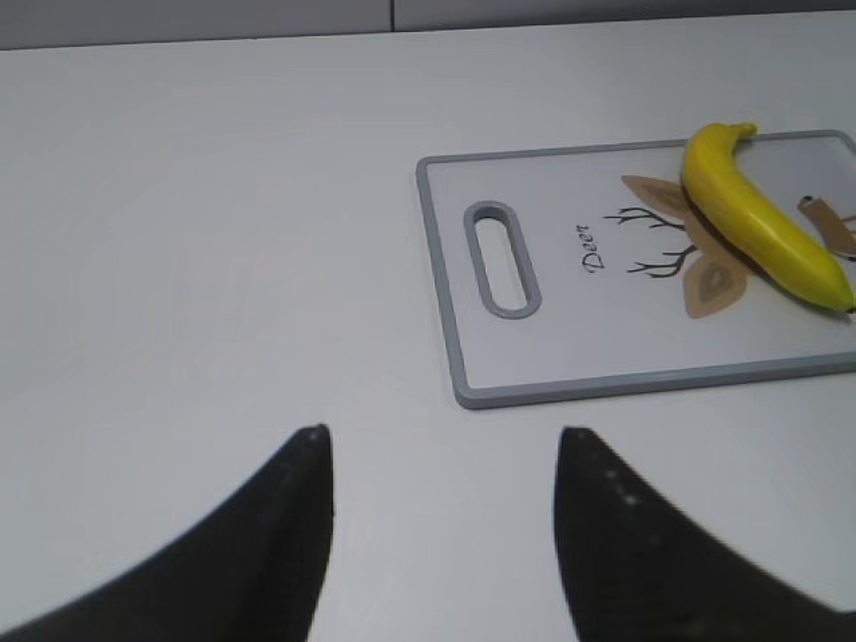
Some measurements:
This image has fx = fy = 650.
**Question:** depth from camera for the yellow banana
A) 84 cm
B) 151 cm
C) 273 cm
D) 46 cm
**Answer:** D) 46 cm

